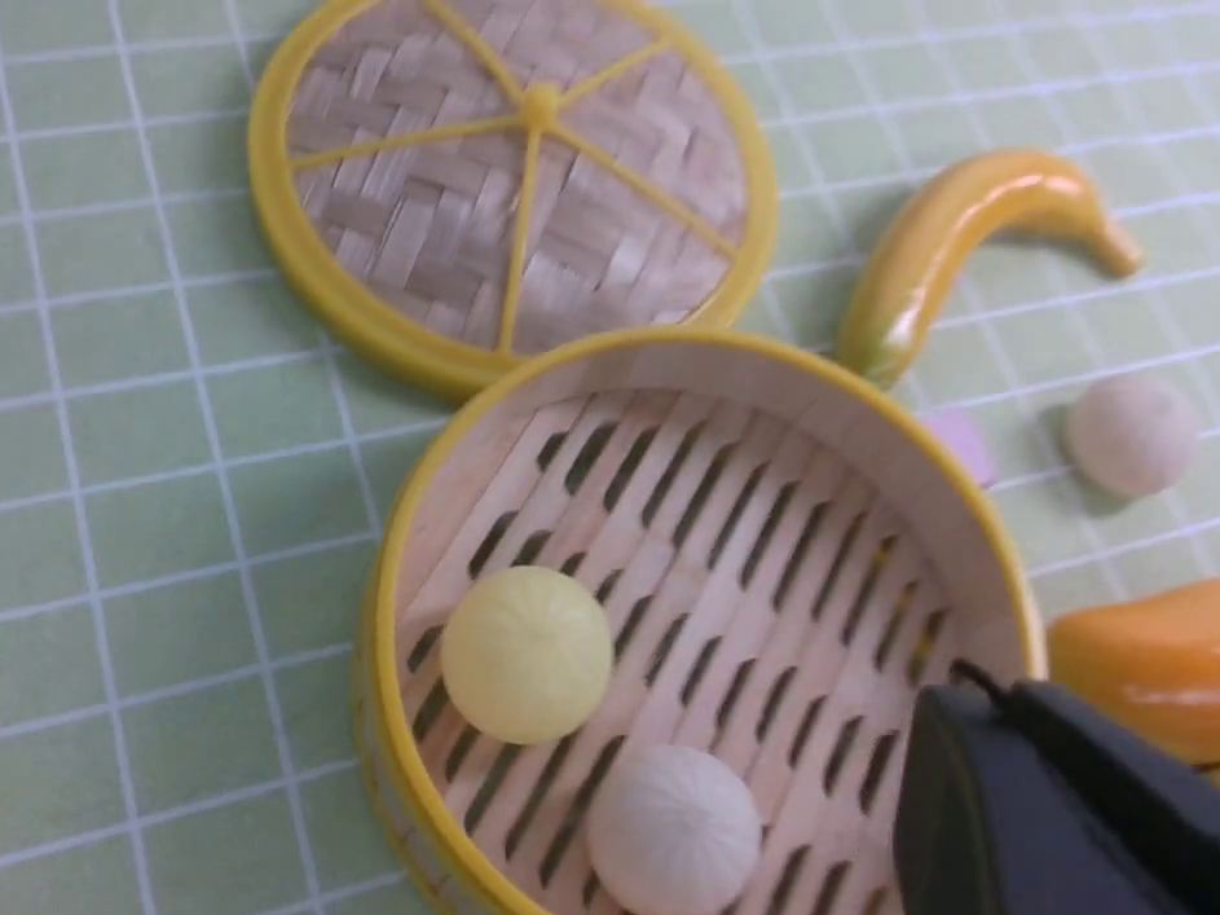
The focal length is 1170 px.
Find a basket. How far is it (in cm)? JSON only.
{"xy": [679, 463], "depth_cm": 42.9}
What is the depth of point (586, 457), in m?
0.426
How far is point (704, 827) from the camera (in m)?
0.335
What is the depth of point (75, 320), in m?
0.431
